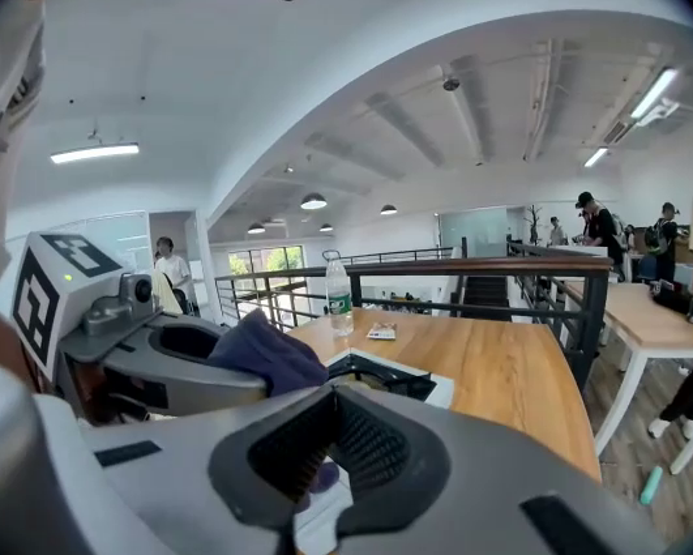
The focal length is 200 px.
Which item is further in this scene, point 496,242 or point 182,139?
point 496,242

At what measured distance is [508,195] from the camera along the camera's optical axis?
4.353 m

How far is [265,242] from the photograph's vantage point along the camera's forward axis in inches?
245.18

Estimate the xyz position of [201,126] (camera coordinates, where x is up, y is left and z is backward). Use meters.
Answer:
(2.500, 2.319, -2.313)

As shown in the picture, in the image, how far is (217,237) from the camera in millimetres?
5225

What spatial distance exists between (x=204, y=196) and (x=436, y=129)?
481.3cm

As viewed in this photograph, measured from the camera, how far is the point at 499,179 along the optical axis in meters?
4.367

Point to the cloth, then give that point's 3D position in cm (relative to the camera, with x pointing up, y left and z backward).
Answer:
(265, 353), at (-5.2, 5.6, -12.4)

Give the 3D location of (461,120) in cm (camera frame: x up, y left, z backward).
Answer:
(314.2, -229.8, -306.2)

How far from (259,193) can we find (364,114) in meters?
3.607

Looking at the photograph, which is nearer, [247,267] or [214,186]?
[214,186]

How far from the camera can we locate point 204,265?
308.0 cm

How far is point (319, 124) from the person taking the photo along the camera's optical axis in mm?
1315

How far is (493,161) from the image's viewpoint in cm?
428.2

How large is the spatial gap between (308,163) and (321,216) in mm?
3074

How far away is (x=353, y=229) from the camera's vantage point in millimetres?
7432

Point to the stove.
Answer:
[390, 375]

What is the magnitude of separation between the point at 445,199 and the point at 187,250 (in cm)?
677.4

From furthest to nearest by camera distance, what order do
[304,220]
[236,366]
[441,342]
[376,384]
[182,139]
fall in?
[304,220] → [182,139] → [441,342] → [376,384] → [236,366]
